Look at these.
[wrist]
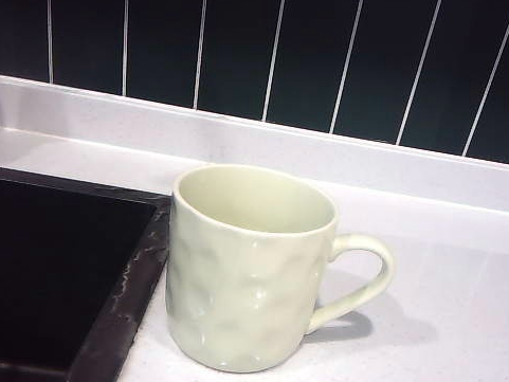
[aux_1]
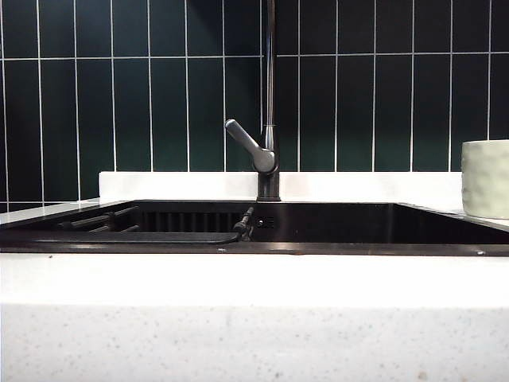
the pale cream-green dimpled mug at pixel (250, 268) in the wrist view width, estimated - 12 centimeters.
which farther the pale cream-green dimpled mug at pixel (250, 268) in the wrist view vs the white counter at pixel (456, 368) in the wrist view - The white counter.
